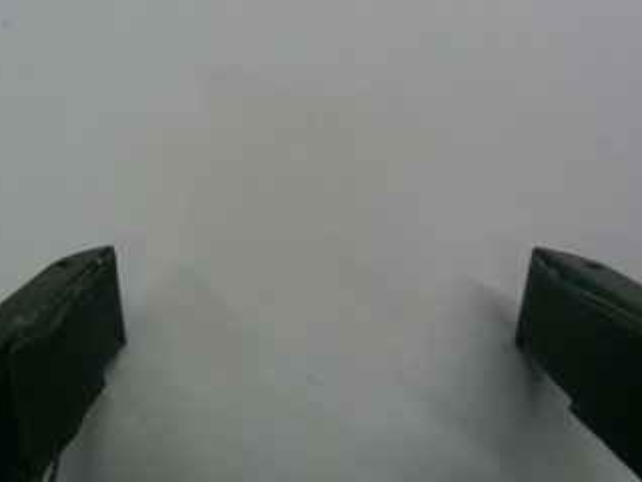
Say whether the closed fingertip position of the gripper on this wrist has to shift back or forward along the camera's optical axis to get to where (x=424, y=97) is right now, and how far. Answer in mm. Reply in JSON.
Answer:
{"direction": "forward", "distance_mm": 26}

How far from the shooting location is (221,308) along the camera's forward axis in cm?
10.1

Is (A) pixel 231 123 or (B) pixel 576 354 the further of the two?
(A) pixel 231 123

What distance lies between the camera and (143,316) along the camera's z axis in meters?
0.099

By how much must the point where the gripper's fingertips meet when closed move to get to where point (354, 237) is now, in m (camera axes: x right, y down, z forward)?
(0.010, -0.007, 0.001)

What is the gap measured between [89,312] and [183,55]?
0.328 feet

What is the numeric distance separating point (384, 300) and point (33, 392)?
74 mm

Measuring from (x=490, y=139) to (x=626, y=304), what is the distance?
0.076 meters

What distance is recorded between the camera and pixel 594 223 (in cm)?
12.2

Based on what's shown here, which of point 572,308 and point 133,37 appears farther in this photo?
point 133,37

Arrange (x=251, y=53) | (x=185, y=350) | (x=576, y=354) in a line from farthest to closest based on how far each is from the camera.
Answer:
(x=251, y=53) → (x=185, y=350) → (x=576, y=354)

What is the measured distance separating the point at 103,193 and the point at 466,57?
0.122 metres

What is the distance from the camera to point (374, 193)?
12.0cm

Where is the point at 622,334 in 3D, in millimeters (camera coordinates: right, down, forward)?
(43, 13, 66)

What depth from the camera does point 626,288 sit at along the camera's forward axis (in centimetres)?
7.2

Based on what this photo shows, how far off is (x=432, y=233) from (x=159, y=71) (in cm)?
9.8

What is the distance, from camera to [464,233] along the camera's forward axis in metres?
0.117

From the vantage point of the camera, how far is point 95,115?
0.411 ft

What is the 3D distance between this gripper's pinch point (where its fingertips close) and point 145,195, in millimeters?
50

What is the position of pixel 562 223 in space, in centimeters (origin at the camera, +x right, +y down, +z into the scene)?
(6.4, -0.5, 12.1)

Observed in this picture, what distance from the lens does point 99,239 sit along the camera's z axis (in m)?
0.107

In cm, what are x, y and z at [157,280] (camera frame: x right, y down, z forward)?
(-4.0, 1.0, 10.3)

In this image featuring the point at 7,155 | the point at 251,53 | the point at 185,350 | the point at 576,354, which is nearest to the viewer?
the point at 576,354

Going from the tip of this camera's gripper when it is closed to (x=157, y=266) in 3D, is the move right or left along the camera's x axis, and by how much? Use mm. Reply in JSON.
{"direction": "left", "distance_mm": 39}

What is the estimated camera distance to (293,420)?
9.2cm

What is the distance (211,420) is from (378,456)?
3.5 centimetres
